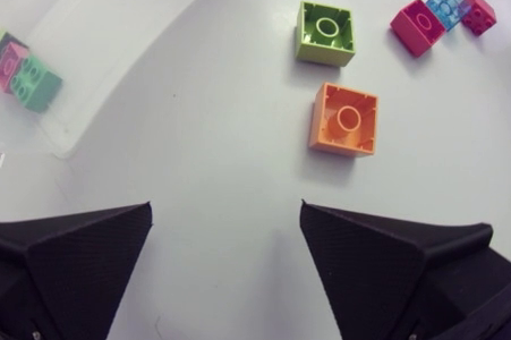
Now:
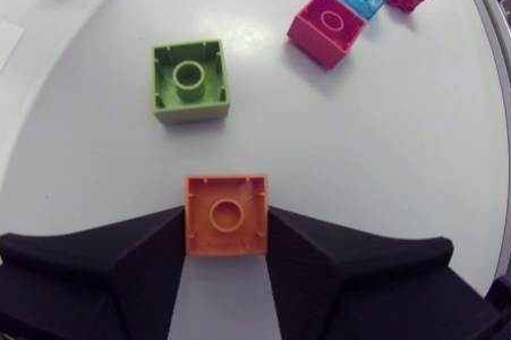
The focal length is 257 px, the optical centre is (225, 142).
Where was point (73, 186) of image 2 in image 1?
[204, 91]
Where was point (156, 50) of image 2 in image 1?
[305, 4]
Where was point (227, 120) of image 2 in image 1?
[343, 69]
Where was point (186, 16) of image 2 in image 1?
out of view
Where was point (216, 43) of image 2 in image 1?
[348, 12]
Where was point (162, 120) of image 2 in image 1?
[299, 55]
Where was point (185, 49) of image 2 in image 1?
[325, 9]
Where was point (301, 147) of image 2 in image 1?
[391, 107]
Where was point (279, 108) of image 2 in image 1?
[379, 73]
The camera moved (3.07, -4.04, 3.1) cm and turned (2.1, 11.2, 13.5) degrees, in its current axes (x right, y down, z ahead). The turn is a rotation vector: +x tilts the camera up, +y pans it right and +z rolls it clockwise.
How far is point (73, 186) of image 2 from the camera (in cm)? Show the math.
In image 1: (204, 91)
Lens distortion: too large to triangulate
Depth ≈ 11.4 cm
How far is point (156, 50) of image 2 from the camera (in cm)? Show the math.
In image 1: (305, 4)
Lens distortion: too large to triangulate
Depth ≈ 10.5 cm
